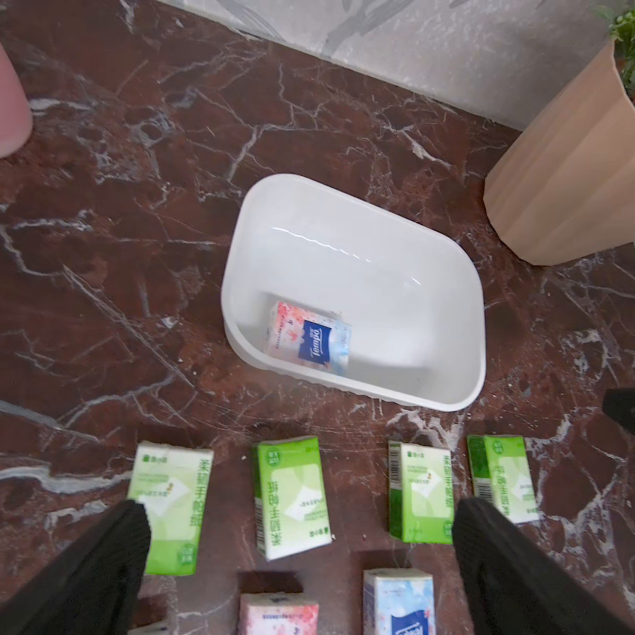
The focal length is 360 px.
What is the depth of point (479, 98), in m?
0.578
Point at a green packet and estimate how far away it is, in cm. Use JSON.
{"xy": [170, 479], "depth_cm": 24.4}
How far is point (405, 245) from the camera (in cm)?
36.9
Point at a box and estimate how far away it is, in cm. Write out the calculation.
Position in the image: (293, 523)
Endpoints: (255, 502), (324, 492)
Apparent size = √((324 − 255)² + (502 − 492)²) = 70 px
True size ≈ 5.3 cm
Distance from the camera = focal length × true size ÷ apparent size = 360 × 5.3 ÷ 70 = 27.3 cm
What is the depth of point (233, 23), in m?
0.453
